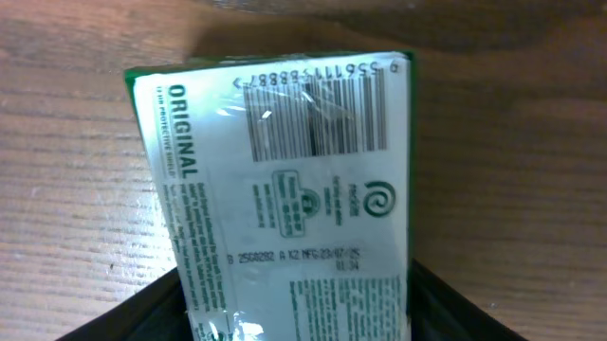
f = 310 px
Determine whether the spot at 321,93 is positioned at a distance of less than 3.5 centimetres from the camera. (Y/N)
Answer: N
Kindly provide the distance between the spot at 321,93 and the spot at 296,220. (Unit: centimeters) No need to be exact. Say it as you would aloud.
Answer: Three centimetres
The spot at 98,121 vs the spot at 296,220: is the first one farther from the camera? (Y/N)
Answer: Y
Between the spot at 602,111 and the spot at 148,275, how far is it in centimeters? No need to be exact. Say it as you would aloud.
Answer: Fourteen centimetres
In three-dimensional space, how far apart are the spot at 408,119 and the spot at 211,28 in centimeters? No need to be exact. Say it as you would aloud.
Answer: Six centimetres
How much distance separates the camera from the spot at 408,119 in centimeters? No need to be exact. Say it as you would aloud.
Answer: Six centimetres
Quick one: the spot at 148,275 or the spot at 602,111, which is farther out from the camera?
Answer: The spot at 148,275
